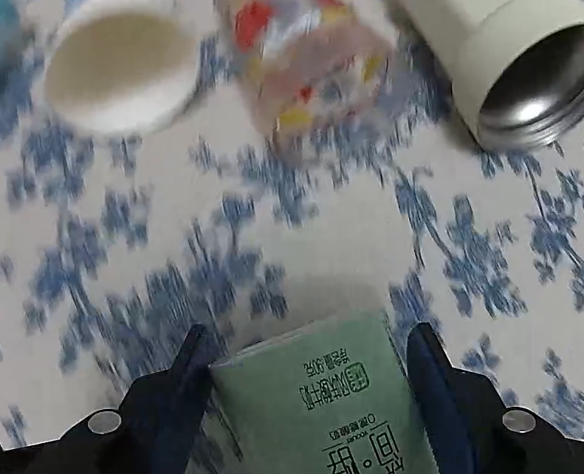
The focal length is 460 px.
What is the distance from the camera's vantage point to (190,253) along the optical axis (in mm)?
184

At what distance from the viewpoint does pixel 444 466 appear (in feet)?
0.263

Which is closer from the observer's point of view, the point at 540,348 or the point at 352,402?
the point at 352,402

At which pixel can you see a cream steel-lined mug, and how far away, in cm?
(506, 36), 16.0 cm

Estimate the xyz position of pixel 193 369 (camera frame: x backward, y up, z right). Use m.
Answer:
(-0.100, -0.031, -0.023)

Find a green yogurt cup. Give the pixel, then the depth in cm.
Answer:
(344, 450), 9.4 cm

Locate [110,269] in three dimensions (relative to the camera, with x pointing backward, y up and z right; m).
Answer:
(-0.178, -0.014, -0.075)

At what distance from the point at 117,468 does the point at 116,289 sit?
0.116 metres

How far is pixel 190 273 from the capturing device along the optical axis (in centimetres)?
18.1

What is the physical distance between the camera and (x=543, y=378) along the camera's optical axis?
0.569ft

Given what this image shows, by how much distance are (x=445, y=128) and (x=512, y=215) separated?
5.8cm

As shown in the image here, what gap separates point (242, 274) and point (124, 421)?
0.111 m

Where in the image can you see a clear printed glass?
[307, 51]

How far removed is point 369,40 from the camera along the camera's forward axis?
17.1cm

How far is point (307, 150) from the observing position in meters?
0.211

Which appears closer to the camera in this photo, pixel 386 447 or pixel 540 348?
pixel 386 447

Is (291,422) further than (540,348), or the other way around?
(540,348)

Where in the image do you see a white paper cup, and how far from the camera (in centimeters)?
(119, 58), 17.9 centimeters

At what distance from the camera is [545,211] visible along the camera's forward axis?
211 mm

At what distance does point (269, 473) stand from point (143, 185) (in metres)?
0.142

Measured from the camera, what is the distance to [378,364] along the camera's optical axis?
0.339 ft
